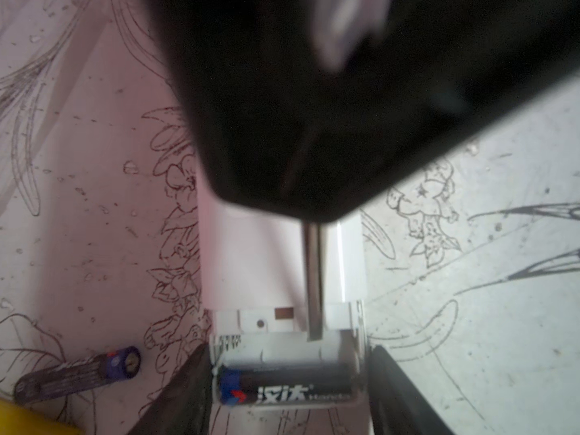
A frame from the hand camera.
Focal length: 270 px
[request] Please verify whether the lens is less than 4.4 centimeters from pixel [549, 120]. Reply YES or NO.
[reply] NO
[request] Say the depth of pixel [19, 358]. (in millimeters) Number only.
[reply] 109
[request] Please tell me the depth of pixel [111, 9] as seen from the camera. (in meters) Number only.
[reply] 0.11
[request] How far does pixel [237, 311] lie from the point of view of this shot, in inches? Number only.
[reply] 3
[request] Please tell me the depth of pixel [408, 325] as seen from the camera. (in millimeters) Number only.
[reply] 99
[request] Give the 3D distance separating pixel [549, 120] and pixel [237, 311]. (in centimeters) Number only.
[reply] 13
